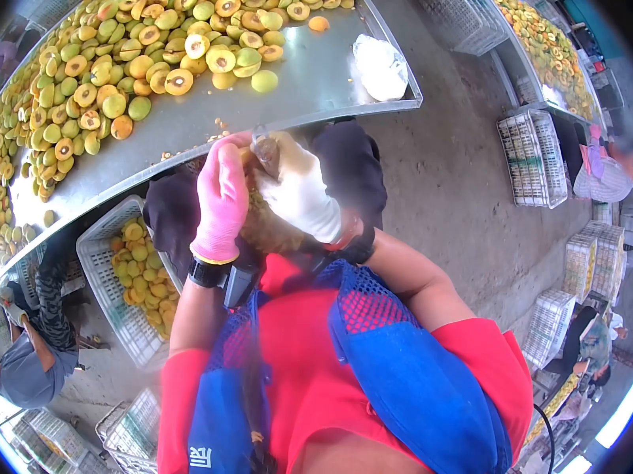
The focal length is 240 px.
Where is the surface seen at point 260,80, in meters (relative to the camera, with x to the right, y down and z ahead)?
(-0.120, -0.351, 0.453)

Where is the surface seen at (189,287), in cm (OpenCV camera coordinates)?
(-17.4, 6.9, 29.6)

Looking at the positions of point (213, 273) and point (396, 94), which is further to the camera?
point (396, 94)

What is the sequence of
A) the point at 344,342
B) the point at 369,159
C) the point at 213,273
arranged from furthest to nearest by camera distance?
the point at 369,159 → the point at 213,273 → the point at 344,342

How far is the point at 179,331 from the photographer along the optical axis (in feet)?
0.986

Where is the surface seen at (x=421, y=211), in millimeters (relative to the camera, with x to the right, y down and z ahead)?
(459, -110, 985)

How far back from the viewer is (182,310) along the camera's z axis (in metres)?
0.298

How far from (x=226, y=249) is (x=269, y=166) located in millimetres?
114

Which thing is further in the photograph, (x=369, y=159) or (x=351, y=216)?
(x=369, y=159)

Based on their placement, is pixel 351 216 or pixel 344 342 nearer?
pixel 344 342

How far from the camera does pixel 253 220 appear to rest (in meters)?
0.763

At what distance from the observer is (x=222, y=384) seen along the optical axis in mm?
185

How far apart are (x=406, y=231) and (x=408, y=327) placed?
80.9 centimetres

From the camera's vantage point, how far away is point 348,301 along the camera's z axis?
235 mm

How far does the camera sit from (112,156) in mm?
441

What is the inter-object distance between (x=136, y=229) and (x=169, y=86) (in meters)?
0.534

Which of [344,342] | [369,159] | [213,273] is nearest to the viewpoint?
[344,342]

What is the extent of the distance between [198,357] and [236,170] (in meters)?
0.217

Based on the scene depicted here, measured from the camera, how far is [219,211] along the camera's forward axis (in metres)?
0.256

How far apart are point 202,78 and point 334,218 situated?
0.480 metres

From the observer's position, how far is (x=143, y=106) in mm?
412

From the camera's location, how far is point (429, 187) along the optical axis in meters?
0.995

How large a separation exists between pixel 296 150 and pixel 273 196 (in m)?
0.059
